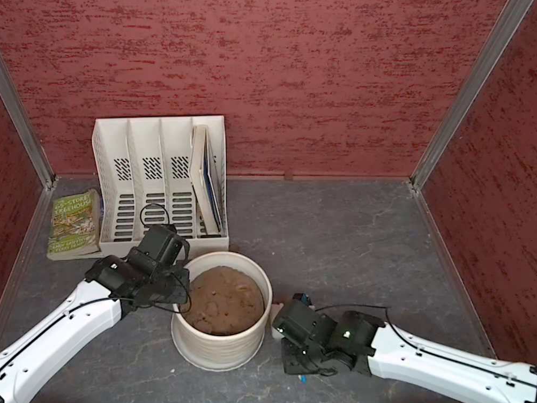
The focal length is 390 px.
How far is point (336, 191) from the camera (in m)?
1.214
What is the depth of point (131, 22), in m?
0.888
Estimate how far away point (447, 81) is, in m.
1.011
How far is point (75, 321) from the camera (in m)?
0.490
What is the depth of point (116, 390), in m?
0.835
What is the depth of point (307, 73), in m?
0.987
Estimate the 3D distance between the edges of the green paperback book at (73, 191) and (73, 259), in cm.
21.7
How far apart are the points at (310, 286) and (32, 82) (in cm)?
89.3
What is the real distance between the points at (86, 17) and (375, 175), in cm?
96.1
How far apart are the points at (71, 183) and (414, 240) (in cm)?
104.1
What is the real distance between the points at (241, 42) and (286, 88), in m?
0.178
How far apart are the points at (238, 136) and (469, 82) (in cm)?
60.7
